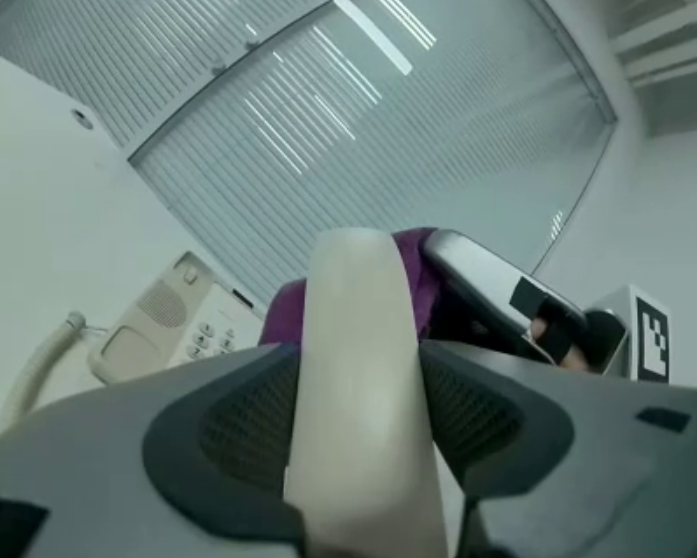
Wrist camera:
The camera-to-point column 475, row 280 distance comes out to 13.6 cm.
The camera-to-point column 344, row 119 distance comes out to 59.6 cm.
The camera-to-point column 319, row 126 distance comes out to 59.1 cm.
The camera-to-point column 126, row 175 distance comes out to 45.3 cm.
